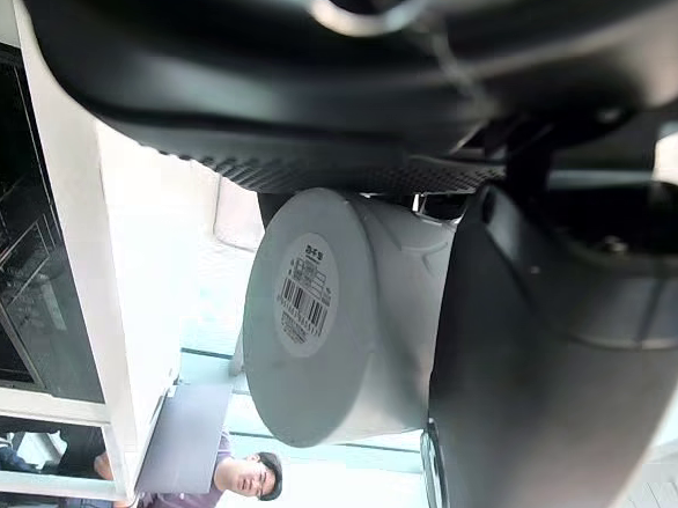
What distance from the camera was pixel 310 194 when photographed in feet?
0.280

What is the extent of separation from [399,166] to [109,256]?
1.199 ft

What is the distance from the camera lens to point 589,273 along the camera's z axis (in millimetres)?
39

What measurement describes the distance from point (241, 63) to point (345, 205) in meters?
0.035

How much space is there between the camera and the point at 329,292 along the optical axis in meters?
0.076

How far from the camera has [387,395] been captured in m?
0.066

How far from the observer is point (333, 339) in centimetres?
7.3

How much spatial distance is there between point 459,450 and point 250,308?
69 millimetres

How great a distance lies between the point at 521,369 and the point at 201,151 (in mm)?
62

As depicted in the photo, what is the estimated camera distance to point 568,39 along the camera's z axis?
0.123ft

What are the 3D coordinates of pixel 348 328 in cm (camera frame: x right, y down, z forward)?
(0.2, 1.5, 7.0)

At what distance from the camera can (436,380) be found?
0.215ft

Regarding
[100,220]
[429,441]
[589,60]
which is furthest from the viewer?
[100,220]

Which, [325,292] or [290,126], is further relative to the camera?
[325,292]

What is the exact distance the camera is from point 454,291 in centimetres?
5.9

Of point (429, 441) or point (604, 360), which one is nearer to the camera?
point (604, 360)

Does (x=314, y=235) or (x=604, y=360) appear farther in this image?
(x=314, y=235)

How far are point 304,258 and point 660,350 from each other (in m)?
0.067

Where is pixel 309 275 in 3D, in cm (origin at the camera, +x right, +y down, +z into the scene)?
(-0.7, 0.5, 8.3)

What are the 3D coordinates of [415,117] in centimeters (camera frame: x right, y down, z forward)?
(1.0, -1.8, 4.7)

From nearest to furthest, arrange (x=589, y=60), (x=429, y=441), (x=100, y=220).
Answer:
(x=589, y=60)
(x=429, y=441)
(x=100, y=220)

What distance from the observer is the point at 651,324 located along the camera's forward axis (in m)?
0.038
